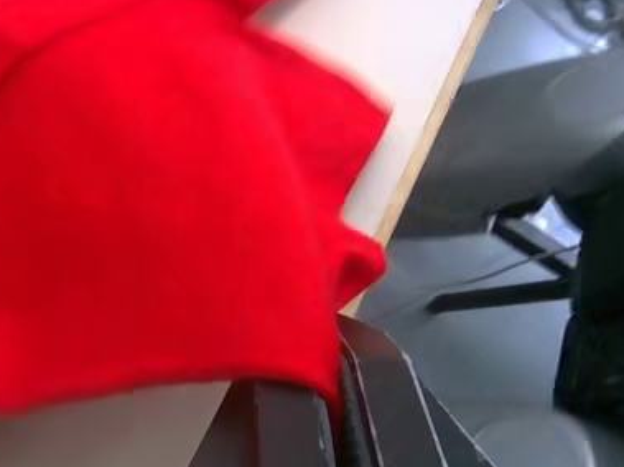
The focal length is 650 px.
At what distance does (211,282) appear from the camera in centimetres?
7.8

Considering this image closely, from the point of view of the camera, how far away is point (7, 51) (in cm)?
11.8

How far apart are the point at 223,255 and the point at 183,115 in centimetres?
2.9

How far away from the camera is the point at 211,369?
0.073m

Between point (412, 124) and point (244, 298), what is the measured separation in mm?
94

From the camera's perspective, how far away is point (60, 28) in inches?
4.81

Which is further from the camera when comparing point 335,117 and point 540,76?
point 540,76

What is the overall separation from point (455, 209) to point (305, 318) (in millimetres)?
421

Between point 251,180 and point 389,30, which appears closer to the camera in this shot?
point 251,180

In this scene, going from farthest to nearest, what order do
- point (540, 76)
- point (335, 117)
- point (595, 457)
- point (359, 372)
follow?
1. point (540, 76)
2. point (595, 457)
3. point (335, 117)
4. point (359, 372)

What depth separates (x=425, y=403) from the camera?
6.9 centimetres

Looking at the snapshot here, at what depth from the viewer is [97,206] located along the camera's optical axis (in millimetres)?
93

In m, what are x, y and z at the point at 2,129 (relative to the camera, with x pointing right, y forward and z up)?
(-0.054, 0.110, 0.019)

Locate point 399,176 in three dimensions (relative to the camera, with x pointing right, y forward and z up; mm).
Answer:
(20, 153, 13)

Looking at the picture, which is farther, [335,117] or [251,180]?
[335,117]

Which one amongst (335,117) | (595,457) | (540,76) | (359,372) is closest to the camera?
(359,372)

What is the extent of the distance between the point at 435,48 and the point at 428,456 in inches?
5.04

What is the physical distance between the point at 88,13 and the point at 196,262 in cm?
7.3

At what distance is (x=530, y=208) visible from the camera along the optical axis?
44.3cm

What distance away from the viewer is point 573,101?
0.420 metres

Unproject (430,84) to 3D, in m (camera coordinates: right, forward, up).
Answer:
(0.028, 0.165, 0.036)

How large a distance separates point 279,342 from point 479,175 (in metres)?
0.411

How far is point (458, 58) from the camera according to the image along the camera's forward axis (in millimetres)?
171
